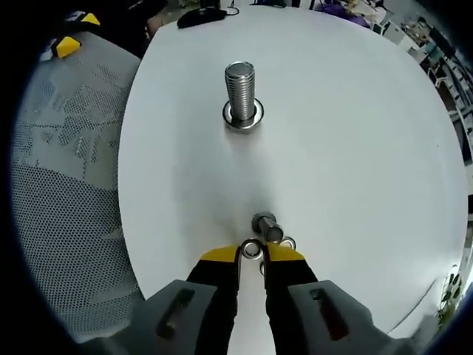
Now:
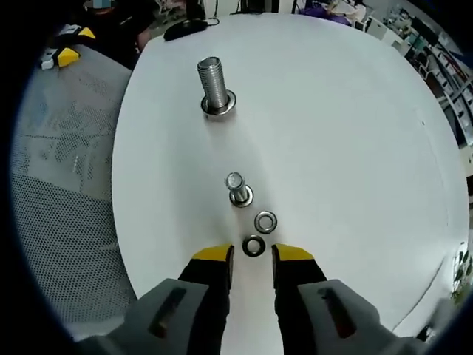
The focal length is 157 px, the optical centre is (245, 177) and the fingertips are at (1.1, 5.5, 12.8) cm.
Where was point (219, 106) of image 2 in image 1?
[244, 118]
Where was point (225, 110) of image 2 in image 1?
[251, 124]
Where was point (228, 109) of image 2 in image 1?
[253, 122]
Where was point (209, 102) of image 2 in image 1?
[233, 112]
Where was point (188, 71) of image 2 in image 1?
[203, 63]
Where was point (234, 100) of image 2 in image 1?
[261, 112]
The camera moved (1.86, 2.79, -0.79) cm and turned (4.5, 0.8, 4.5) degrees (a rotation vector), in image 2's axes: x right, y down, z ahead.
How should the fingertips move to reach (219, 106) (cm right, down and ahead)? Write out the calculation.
In image 1: (244, 118)
Lens distortion: too large to triangulate
Estimated depth ≈ 14.1 cm
Right of the camera ≈ -2.6 cm
Down from the camera ≈ -6.9 cm
Offset = (right, down, depth) − fingertips = (-2.6, -6.9, 14.1) − (1.1, 5.5, 12.8) = (-3.7, -12.4, 1.3) cm
If I closed now, would that point be between the fingertips? no
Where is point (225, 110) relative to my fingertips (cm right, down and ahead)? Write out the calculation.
In image 1: (251, 124)
Lens distortion: too large to triangulate
Estimated depth ≈ 14.1 cm
Right of the camera ≈ -1.9 cm
Down from the camera ≈ -6.5 cm
Offset = (right, down, depth) − fingertips = (-1.9, -6.5, 14.1) − (1.1, 5.5, 12.8) = (-3.0, -12.0, 1.3) cm
If I closed now, would that point be between the fingertips? no
